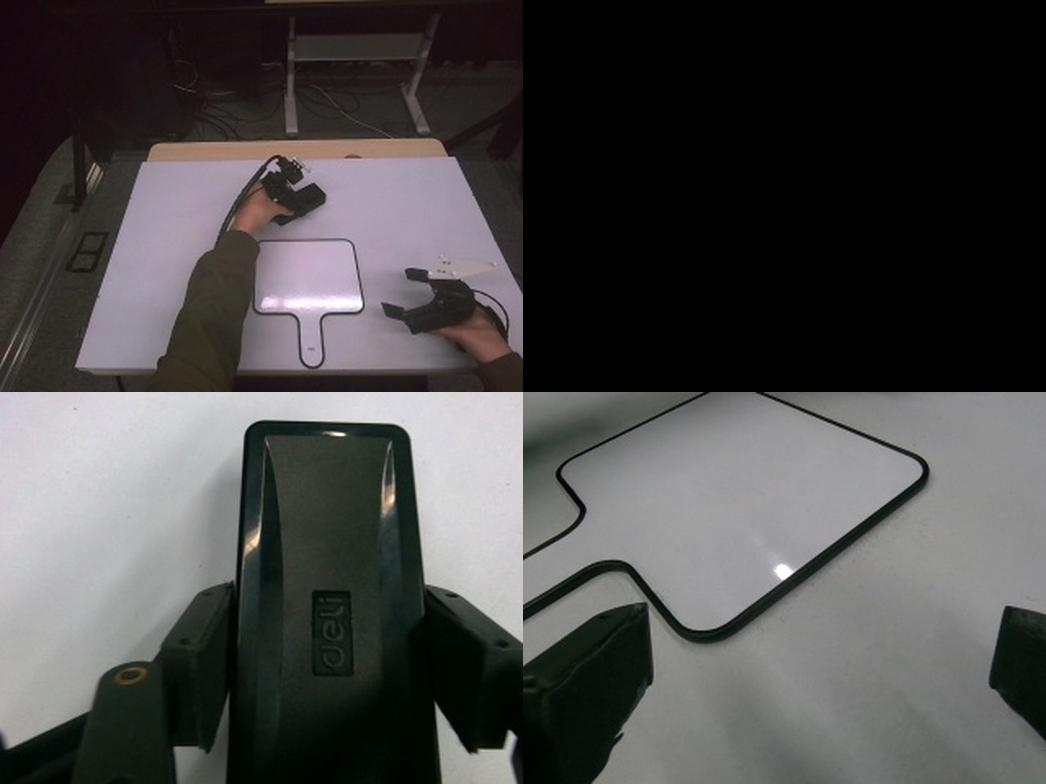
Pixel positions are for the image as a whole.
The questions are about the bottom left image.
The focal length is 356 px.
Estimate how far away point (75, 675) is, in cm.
11.1
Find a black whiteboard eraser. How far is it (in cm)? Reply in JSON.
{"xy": [332, 613], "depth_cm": 8.1}
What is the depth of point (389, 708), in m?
0.08
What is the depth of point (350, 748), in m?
0.07
